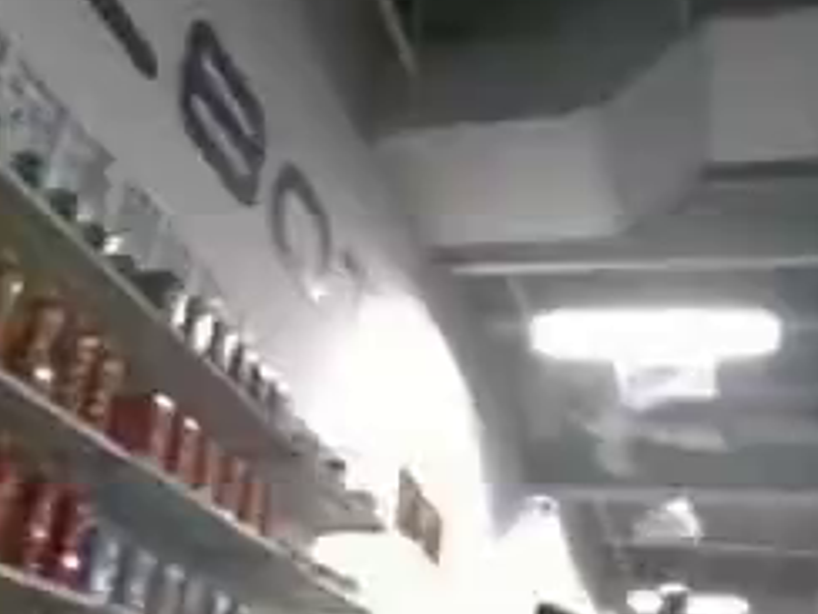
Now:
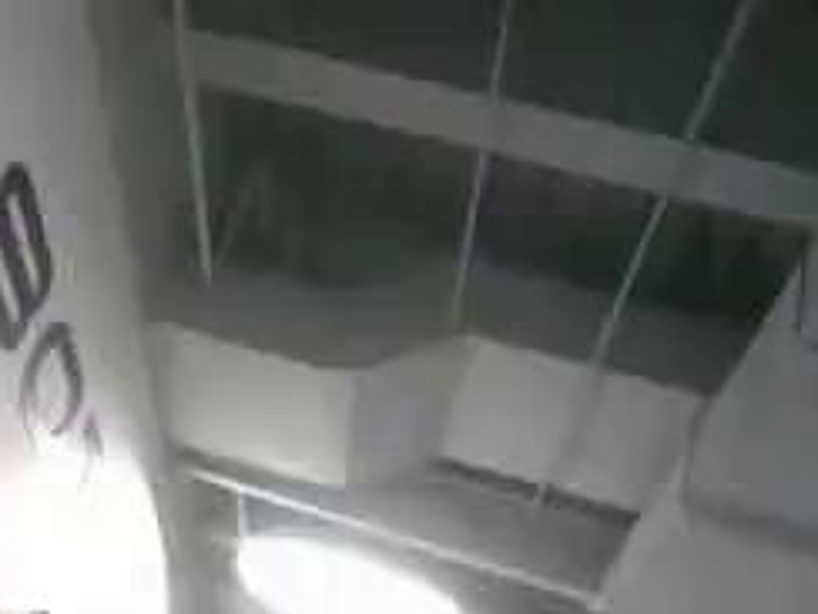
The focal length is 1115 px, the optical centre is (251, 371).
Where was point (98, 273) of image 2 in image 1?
[306, 104]
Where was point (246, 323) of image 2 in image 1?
[466, 101]
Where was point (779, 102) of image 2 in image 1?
out of view
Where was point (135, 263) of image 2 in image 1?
[338, 81]
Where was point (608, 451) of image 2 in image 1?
out of view
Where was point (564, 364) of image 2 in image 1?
out of view
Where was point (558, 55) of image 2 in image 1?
out of view
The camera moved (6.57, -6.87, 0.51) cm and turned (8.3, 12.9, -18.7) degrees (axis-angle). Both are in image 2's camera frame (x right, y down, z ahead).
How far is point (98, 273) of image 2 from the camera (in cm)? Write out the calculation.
Match in image 1: (306, 104)
Lens distortion: small
With the camera's turn undone = (306, 104) rotated by (-8.3, -12.9, 18.7) degrees = (115, 257)
Parallax in x = 115 − 98 = 17 px
Pixels from centre = 115 − 251 = -136 px
Depth = (focal length × move right − pixels from centre × move ahead) / parallax = (1115 × 6.57 − (-136) × 0.51) / 17 = (7325.55 − (-69.36)) / 17 = 7394.91 / 17 = 435.0 cm
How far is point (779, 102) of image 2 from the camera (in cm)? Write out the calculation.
Match in image 1: out of view, so can't triangulate
Estimated depth ≈ 329.0 cm
